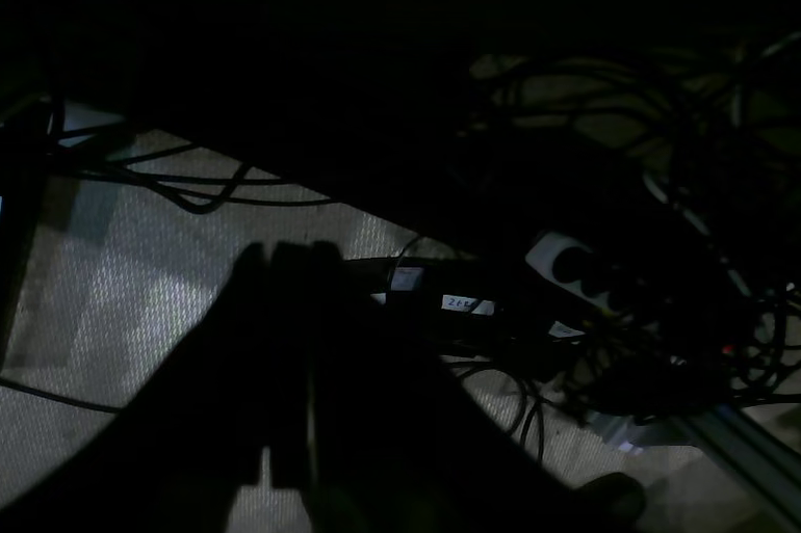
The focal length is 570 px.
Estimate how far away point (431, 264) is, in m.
0.624
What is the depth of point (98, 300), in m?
0.577
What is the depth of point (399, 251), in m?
0.622
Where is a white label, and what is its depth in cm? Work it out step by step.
Location: (454, 302)
Opposite edges: (442, 301), (494, 309)
Size in the image = sqrt((494 - 442)^2 + (309 - 301)^2) = 53 px
Physical size ≈ 6.3 cm
Distance = focal length * physical size / size in the image = 570 * 6.3 / 53 = 67.8 cm
